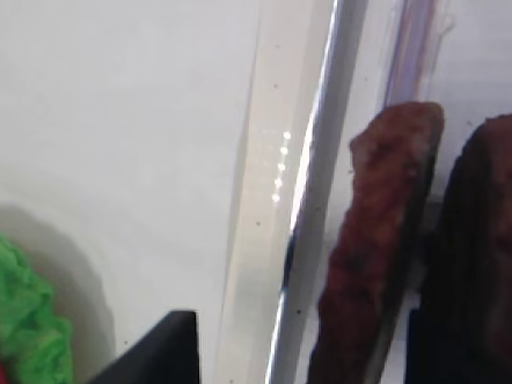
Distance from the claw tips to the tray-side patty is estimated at 2.6 cm.
